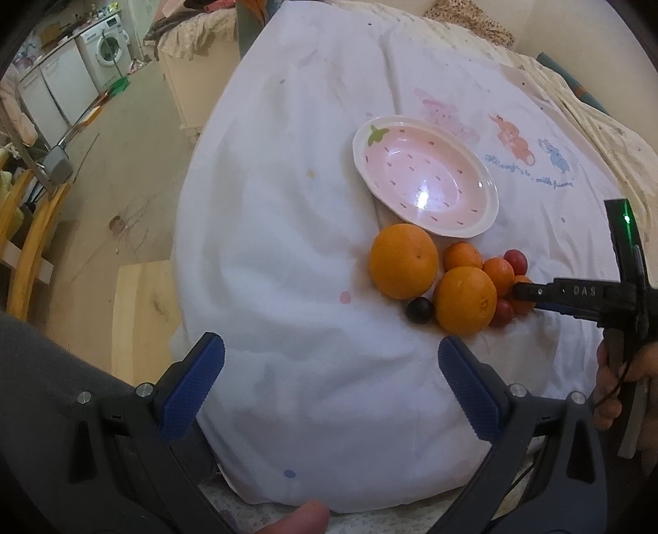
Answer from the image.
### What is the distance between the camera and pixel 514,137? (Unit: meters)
~0.372 meters

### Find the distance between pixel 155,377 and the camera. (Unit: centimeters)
~44.0 centimeters

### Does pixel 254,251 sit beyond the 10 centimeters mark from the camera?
yes

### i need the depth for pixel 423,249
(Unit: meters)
~0.193 meters

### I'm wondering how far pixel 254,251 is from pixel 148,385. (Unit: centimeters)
~14.9 centimeters

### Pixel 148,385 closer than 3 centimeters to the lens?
no

